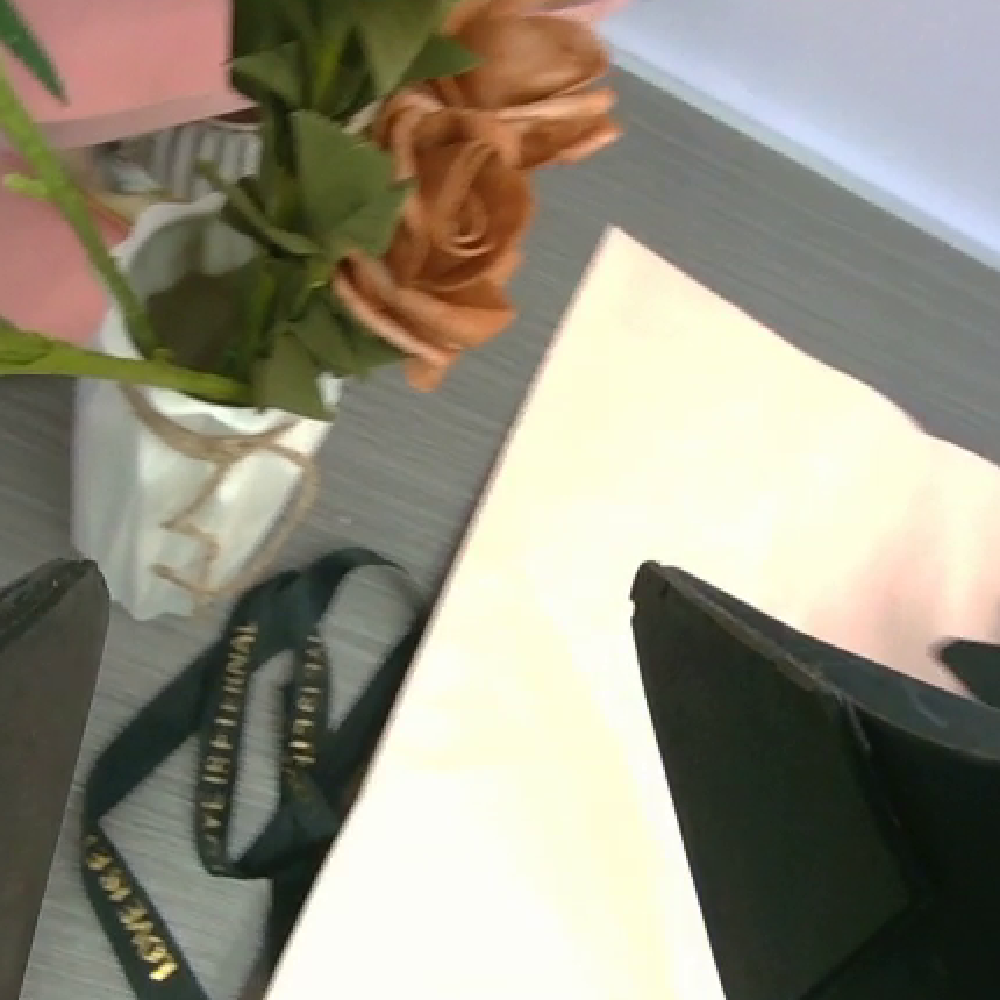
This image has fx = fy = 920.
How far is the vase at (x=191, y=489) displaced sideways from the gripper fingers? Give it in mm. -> Left by 52 millimeters
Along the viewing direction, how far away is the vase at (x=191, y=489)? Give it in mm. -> Roughly 263 millimeters
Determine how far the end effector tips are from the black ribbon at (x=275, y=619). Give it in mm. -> Roughly 301 millimeters
